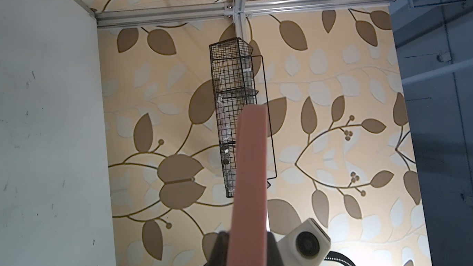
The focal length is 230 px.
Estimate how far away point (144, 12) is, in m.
0.69
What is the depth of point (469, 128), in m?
2.45
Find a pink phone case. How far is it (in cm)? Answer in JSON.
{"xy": [246, 250], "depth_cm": 6.7}
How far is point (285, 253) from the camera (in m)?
0.24
